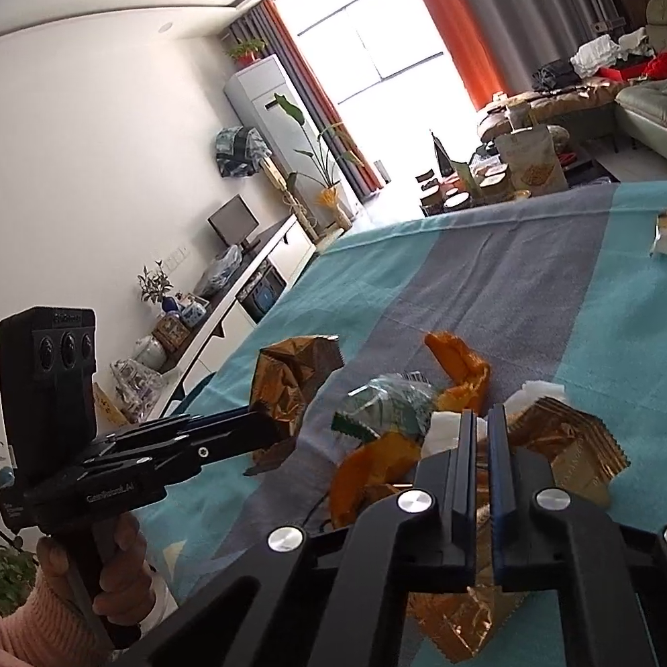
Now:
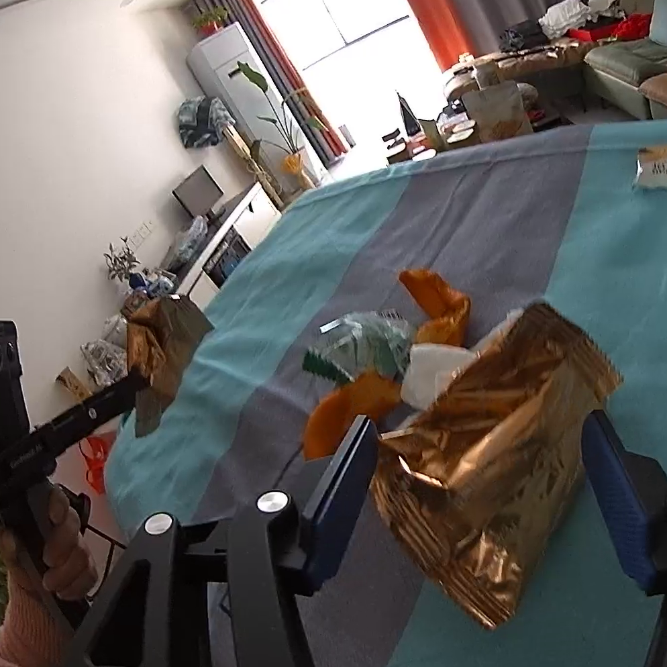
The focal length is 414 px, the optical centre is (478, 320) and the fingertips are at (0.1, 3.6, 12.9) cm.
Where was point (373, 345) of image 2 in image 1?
[397, 407]
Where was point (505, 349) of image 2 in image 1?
[519, 427]
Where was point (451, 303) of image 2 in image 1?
[473, 368]
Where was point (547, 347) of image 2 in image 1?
[559, 428]
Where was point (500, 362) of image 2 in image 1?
[514, 437]
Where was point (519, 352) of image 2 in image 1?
[532, 430]
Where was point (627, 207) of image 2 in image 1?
[644, 274]
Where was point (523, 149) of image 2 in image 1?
[549, 208]
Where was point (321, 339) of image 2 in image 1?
[349, 402]
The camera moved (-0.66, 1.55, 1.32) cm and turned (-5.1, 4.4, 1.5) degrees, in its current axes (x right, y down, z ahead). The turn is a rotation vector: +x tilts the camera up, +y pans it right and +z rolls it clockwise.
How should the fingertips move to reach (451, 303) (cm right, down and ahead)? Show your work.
Match in image 1: (473, 368)
Lens distortion: small
With the camera's turn undone = (473, 368) rotated by (5.1, -4.4, -1.5) degrees = (442, 332)
Shift in y = 332 - 303 = 29 px
Pixels from centre = 332 - 320 = 12 px
Depth = (focal length * move down - pixels from centre * move ahead) / shift = (414 * 1.55 - 12 * 1.32) / 29 = (641.7 - 15.84) / 29 = 625.86 / 29 = 21.6 cm
Right of the camera = (x - centre x) * depth / focal length = (451 - 478) * 21.6 / 414 = -1.4 cm
Down from the camera = (y - centre y) * depth / focal length = (303 - 320) * 21.6 / 414 = -0.9 cm
Offset = (right, down, depth) - fingertips = (-1.4, -0.9, 21.6) - (0.1, 3.6, 12.9) = (-1.5, -4.5, 8.7) cm
Is that point where the fingertips would close? no
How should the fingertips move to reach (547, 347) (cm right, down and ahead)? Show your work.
Match in image 1: (559, 428)
Lens distortion: too large to triangulate
Depth by eye ≈ 13.3 cm
Right of the camera = (x - centre x) * depth / focal length = (547 - 478) * 13.3 / 414 = 2.2 cm
Down from the camera = (y - centre y) * depth / focal length = (347 - 320) * 13.3 / 414 = 0.9 cm
Offset = (right, down, depth) - fingertips = (2.2, 0.9, 13.3) - (0.1, 3.6, 12.9) = (2.1, -2.7, 0.4) cm
Is that point where the fingertips would close? no
